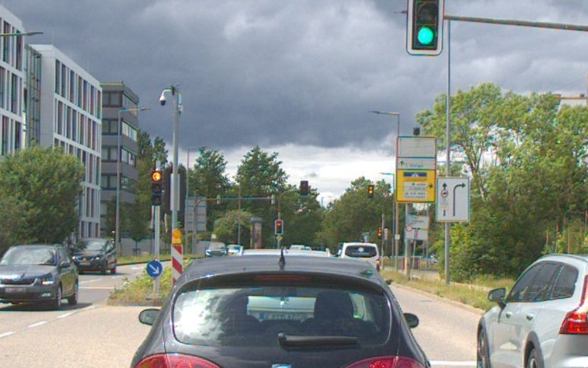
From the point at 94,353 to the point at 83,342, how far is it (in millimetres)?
1955

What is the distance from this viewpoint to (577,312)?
32.8 feet

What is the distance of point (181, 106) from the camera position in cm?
3898

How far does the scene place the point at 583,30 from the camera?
876 inches

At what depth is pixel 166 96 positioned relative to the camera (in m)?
39.2

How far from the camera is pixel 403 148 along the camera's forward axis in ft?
222

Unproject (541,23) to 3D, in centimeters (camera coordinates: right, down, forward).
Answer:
(445, -275, 2221)

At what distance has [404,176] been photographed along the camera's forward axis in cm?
6765

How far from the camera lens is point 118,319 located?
83.0 feet

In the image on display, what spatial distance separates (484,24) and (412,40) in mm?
1490

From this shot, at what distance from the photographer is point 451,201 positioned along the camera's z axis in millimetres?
46315

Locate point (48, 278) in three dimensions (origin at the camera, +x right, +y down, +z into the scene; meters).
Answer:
(-5.76, 2.12, 28.77)

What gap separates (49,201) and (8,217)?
16.4ft

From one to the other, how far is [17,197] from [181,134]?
24410 millimetres

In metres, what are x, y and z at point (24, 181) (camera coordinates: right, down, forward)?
(-13.14, -0.12, 59.99)

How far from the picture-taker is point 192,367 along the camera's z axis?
6.19 metres
